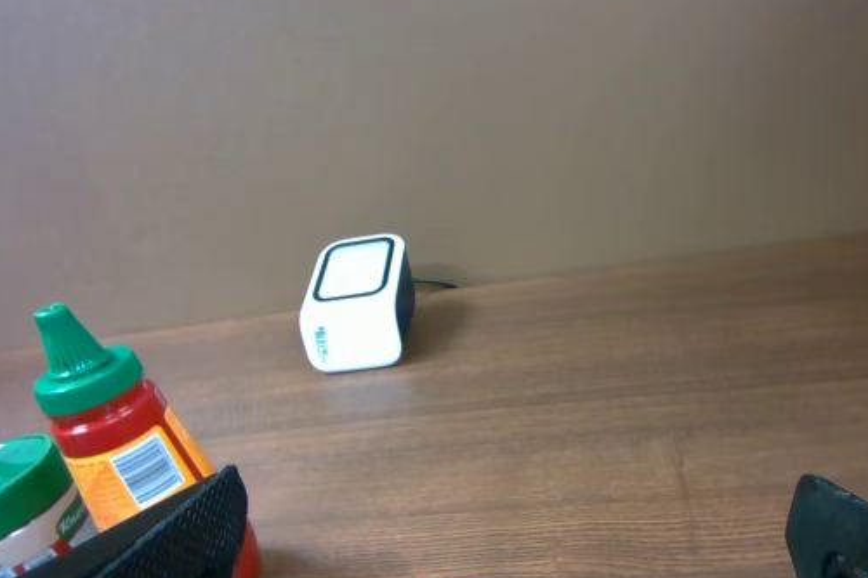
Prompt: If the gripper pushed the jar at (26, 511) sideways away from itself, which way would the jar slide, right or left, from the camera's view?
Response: left

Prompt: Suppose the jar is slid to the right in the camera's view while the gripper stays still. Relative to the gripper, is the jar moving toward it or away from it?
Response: toward it

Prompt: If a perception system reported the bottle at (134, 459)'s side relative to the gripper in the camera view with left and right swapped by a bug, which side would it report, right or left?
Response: right

